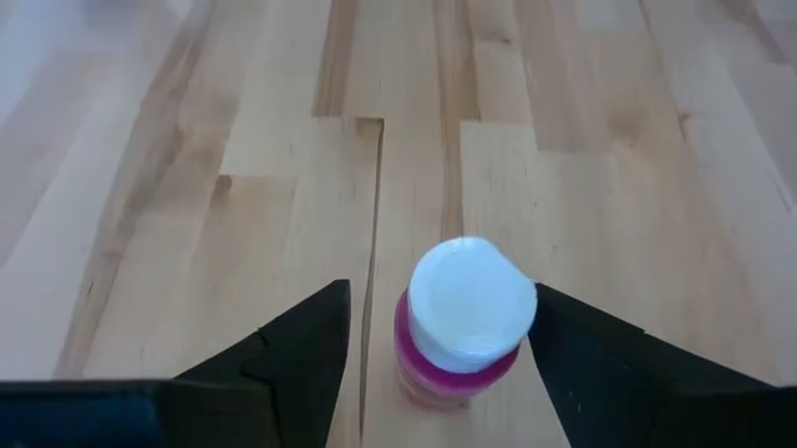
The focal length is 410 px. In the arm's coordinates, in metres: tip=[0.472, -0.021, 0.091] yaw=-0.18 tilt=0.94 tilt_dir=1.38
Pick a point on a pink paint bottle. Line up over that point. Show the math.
Pink paint bottle: at (457, 326)
Going straight down, the gripper lands at: (439, 297)
Error right in the image: about 0.001 m
Error up in the image: about -0.016 m
Image right, in the arm's axes = (cos(yaw), sin(yaw)) = (cos(-0.18), sin(-0.18)) = (0.984, -0.179)
Image up, in the arm's axes = (-sin(yaw), cos(yaw)) = (0.179, 0.984)
Move = error right * image right + error up * image up = 0.001 * (0.984, -0.179) + (-0.016) * (0.179, 0.984) = (-0.002, -0.016) m
New position = tip + move = (0.472, -0.021) + (-0.002, -0.016) = (0.470, -0.037) m
Length of the move = sqrt((-0.002)^2 + (-0.016)^2) = 0.016 m
Lined up to begin with (within 0.02 m)? 0.016 < 0.02, so yes
